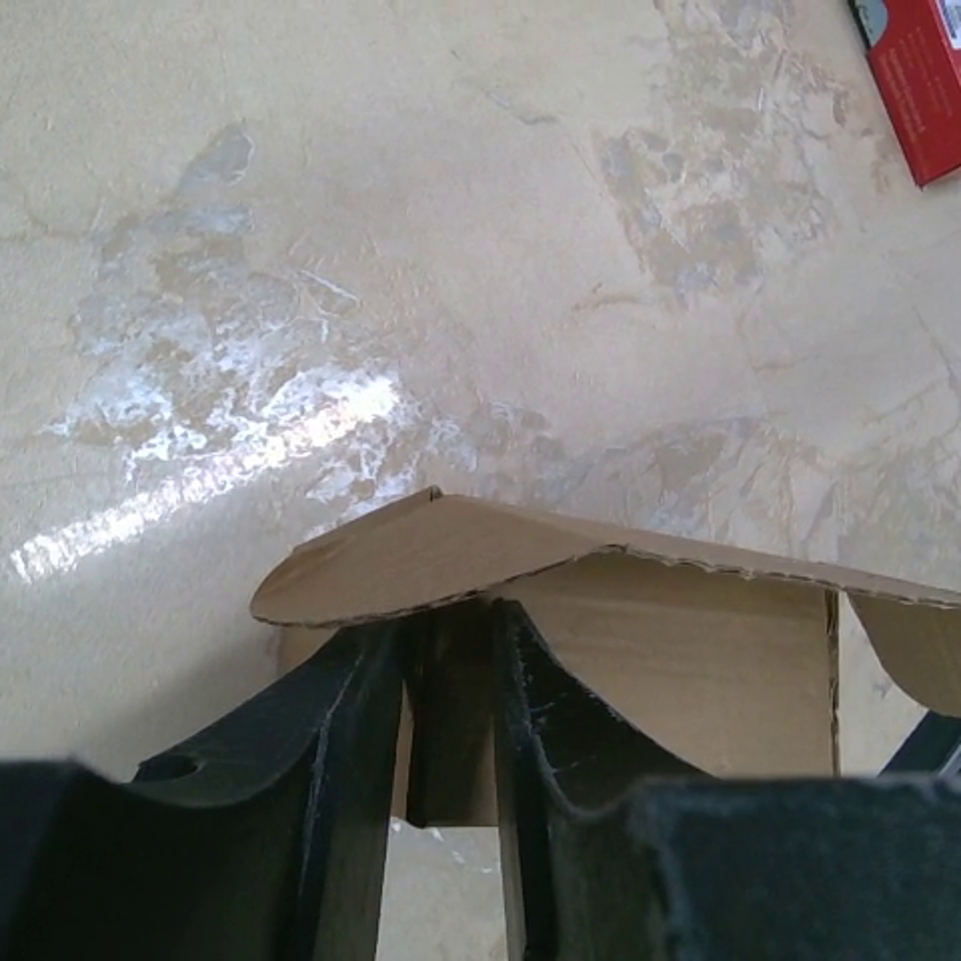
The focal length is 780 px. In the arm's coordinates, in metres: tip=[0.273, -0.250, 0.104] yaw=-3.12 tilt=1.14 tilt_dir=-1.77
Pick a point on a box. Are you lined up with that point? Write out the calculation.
Box: at (949, 109)
Where the gripper would land if lowered straight down: (446, 615)
Error right in the picture ~ 0.318 m
Error up in the picture ~ 0.287 m
Picture right, in the arm's axes = (cos(yaw), sin(yaw)) = (cos(-3.12), sin(-3.12)) = (-1.000, -0.022)
Picture up, in the arm's axes = (-sin(yaw), cos(yaw)) = (0.022, -1.000)
Move = error right * picture right + error up * picture up = 0.318 * (-1.000, -0.022) + 0.287 * (0.022, -1.000) = (-0.312, -0.294) m
Target = tip + move = (0.273, -0.250) + (-0.312, -0.294) = (-0.039, -0.544) m
Distance to move = sqrt((-0.312)**2 + (-0.294)**2) = 0.429 m
Lined up (within 0.02 m)? 0.429 >= 0.02, so no
